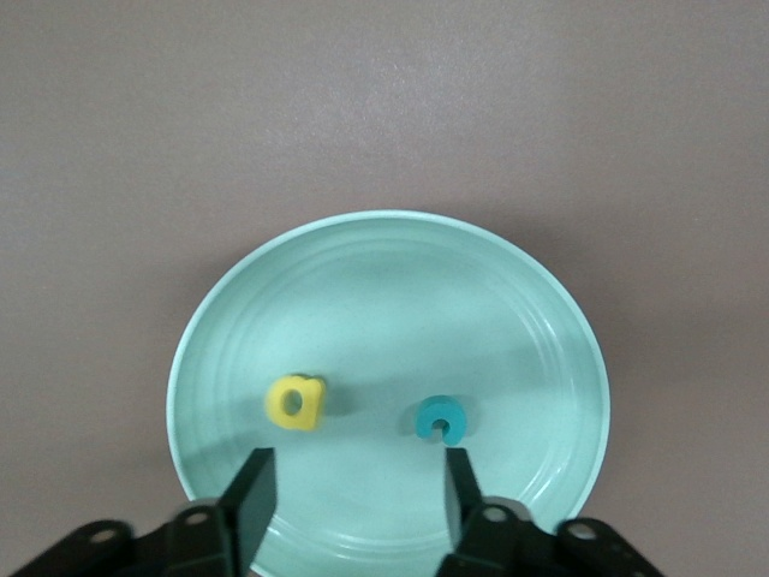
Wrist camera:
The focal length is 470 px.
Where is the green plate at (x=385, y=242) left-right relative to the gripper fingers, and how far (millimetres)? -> right: 9
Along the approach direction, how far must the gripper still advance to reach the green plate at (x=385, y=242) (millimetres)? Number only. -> 45
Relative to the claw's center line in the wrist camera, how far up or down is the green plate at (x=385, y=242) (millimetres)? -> up: 81
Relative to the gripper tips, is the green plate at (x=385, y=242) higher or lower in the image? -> higher
